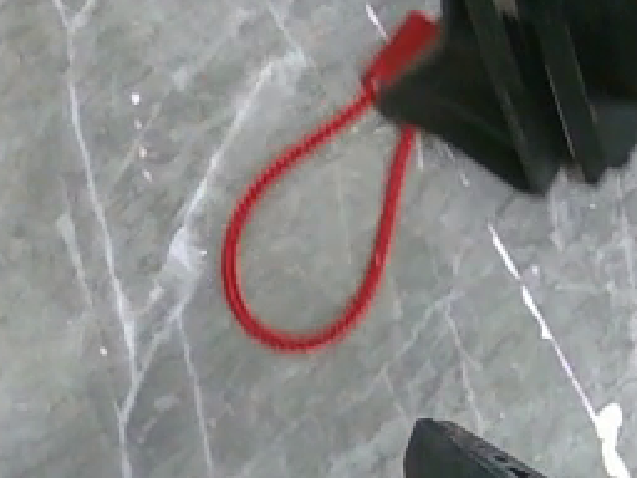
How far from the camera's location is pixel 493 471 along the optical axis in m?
0.119

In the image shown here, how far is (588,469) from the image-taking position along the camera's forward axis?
0.427 meters

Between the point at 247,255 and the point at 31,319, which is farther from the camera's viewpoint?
the point at 247,255

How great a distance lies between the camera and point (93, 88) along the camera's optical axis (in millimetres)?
399

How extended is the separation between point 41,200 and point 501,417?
192 millimetres

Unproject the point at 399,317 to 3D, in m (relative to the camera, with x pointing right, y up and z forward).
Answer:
(0.029, -0.030, 0.416)

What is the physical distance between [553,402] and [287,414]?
10.5 centimetres

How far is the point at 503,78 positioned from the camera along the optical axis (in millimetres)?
335

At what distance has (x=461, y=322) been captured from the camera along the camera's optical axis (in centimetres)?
42.3

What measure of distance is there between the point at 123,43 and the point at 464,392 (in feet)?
0.605

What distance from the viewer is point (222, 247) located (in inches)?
15.80

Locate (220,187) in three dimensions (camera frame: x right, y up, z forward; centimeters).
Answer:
(-3.8, 1.9, 40.6)

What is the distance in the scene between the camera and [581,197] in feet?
1.470

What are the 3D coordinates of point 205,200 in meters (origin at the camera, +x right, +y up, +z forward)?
(-0.043, 0.014, 0.403)

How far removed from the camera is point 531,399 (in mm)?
426

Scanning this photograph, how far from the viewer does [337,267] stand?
413mm

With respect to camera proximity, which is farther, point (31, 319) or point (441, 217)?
point (441, 217)

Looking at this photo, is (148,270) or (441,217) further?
(441,217)

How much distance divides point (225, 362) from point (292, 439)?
0.123 ft

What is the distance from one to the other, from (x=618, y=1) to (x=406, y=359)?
15.8cm

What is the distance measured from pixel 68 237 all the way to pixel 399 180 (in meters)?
0.128
